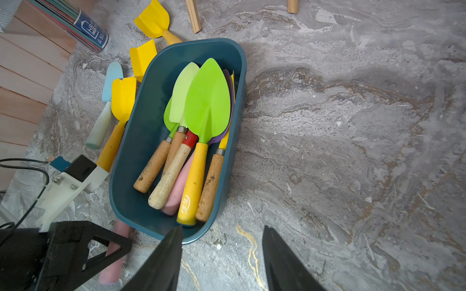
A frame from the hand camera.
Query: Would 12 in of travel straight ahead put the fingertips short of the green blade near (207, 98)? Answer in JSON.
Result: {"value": false}
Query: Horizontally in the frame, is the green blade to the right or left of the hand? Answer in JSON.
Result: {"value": "left"}
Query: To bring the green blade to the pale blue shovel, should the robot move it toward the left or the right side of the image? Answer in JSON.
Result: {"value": "left"}
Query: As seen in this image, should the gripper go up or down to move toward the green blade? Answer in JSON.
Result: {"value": "up"}
